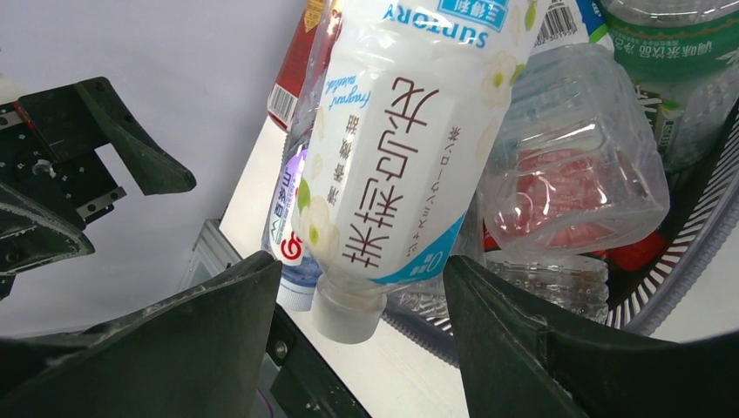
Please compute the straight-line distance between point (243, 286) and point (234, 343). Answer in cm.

1.5 cm

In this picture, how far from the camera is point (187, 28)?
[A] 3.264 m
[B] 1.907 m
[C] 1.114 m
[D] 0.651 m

D

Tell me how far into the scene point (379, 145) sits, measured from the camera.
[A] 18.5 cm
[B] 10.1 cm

B

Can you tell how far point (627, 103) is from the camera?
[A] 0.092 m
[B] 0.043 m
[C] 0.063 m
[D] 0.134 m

D

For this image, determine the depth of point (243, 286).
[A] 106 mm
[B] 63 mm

A

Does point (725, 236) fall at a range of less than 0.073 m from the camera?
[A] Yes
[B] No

B

